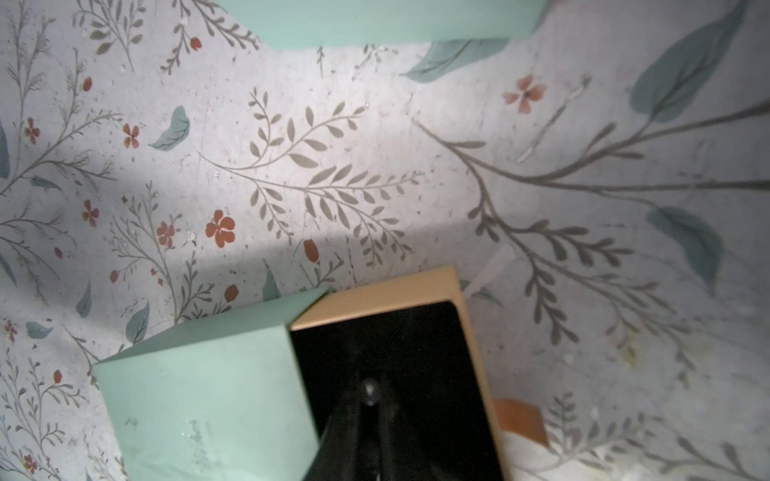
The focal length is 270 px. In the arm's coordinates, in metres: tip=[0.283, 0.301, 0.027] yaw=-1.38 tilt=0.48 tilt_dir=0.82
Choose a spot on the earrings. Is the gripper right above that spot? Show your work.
Earrings: at (369, 391)
Where the gripper would land: (387, 364)
Gap right in the image ≈ 0.001 m
Gap up in the image ≈ 0.007 m (as if seen from straight overhead; perspective puts the point's pixel below the landing spot)
Image right, in the arm's axes = (cos(yaw), sin(yaw)) = (cos(-1.38), sin(-1.38)) = (0.190, -0.982)
Image up, in the arm's axes = (-sin(yaw), cos(yaw)) = (0.982, 0.190)
Move = gap right × image right + gap up × image up = 0.001 × (0.190, -0.982) + 0.007 × (0.982, 0.190) = (0.007, 0.000) m
Target = tip + move = (0.283, 0.301) + (0.007, 0.000) = (0.290, 0.301) m
Distance to move = √(0.007² + 0.000²) = 0.007 m
Lined up (within 0.02 m)? 0.007 < 0.02, so yes
